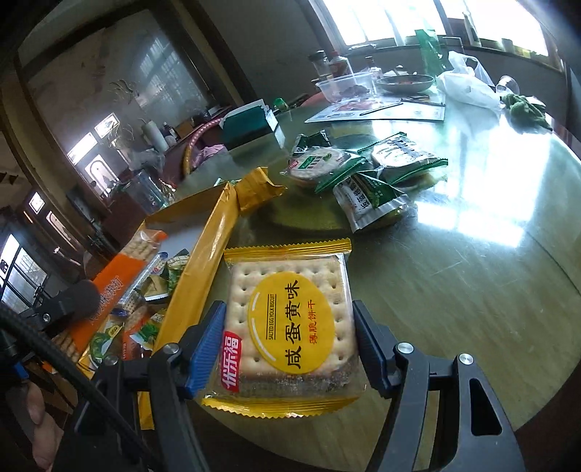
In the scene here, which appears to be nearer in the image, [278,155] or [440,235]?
[440,235]

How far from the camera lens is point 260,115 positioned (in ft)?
1.619

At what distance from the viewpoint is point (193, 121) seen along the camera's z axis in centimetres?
132.1

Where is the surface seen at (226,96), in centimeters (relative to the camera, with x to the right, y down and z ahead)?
(-48.7, -118.8, 144.5)

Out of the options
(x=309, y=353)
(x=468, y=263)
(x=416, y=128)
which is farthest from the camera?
(x=416, y=128)

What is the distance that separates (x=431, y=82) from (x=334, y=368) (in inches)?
26.17

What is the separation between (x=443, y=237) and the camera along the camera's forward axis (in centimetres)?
18.2

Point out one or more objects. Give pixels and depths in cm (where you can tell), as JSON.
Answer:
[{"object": "box wall", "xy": [203, 269], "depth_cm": 21.8}, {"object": "bowl", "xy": [405, 82]}, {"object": "yellow salted-egg-yolk cracker pack", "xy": [291, 320], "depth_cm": 10.4}, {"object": "white plastic bag", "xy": [461, 82]}, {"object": "plastic container", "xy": [345, 85], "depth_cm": 50.8}, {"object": "round glass-topped table", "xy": [472, 254]}]

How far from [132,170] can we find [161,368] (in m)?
1.492

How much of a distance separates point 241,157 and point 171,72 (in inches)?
60.75

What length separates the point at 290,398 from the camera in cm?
8.2

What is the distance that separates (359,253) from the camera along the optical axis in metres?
0.218

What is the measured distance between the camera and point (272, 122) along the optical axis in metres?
0.525

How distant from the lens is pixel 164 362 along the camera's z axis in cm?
6.4

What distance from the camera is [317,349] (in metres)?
0.094

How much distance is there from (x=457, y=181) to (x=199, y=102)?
1.830 meters

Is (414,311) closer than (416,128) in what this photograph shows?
Yes

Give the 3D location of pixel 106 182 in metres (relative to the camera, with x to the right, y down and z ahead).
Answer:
(-1.173, -0.410, 1.053)
